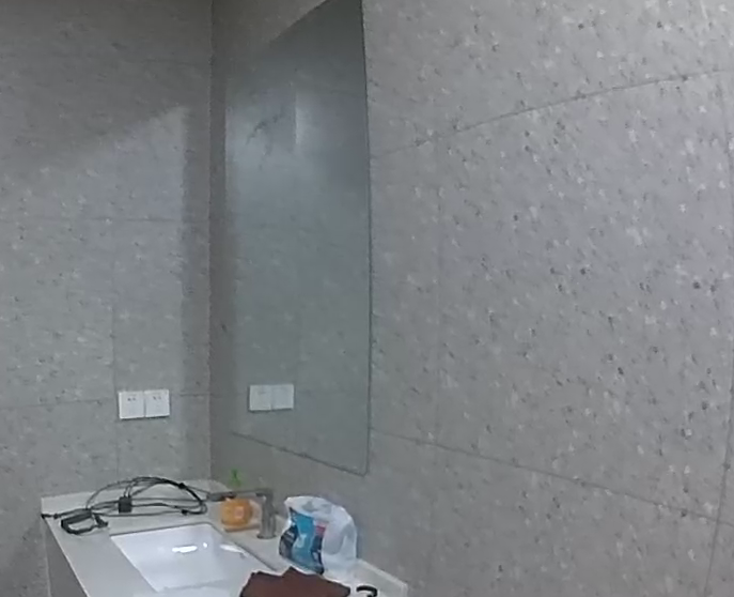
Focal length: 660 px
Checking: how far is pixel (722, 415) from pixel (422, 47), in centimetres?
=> 79.9
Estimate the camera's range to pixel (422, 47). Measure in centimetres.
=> 117.1
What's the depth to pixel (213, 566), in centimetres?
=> 133.0
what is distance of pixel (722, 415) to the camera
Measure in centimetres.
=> 68.2
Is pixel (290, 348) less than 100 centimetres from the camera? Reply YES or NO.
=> NO.
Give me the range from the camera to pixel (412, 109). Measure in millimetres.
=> 1201
